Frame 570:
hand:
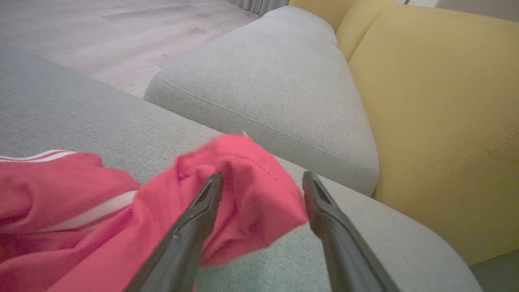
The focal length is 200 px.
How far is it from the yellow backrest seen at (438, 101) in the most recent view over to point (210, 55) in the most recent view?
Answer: 0.521m or so.
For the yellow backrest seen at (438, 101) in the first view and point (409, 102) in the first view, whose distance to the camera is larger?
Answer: Point (409, 102) in the first view is farther.
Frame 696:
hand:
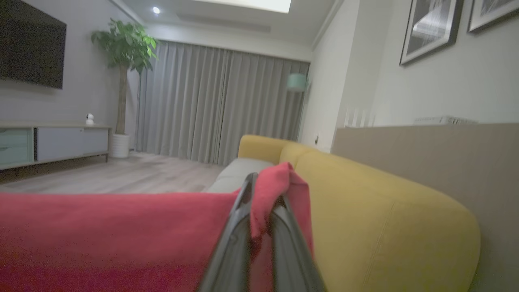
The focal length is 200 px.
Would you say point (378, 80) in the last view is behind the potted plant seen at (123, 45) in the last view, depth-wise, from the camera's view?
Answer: no
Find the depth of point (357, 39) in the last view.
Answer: Depth: 1.632m.
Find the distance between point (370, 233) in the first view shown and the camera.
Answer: 0.242m or so.
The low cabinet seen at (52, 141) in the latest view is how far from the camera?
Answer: Approximately 1.864m.
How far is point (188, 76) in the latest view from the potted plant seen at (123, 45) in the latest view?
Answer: About 1.136m, straight-line.
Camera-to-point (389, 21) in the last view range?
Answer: Maybe 1.607m.
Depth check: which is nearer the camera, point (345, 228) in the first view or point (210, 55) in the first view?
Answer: That would be point (345, 228) in the first view.
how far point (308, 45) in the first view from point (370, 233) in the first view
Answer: Just about 0.825m.
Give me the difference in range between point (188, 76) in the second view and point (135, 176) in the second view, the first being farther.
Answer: Just about 1.228m.
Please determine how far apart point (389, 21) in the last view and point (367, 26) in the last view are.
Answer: It comes to 0.193m.
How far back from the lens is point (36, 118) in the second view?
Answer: The depth is 1.992m.
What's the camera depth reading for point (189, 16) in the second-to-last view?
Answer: About 1.815m.
